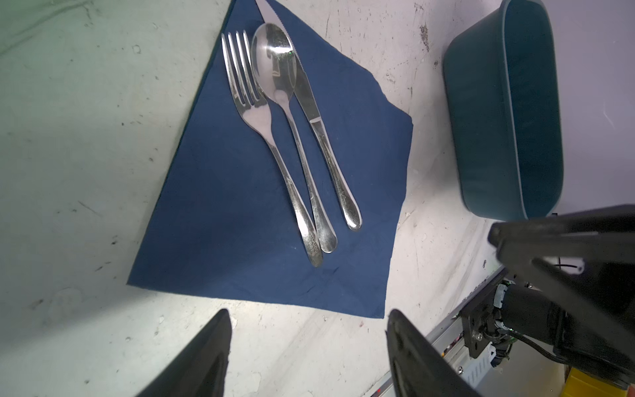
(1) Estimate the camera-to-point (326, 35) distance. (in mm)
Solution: 193 mm
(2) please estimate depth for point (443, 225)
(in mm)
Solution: 283 mm
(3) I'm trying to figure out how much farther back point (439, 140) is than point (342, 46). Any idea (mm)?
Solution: 75 mm
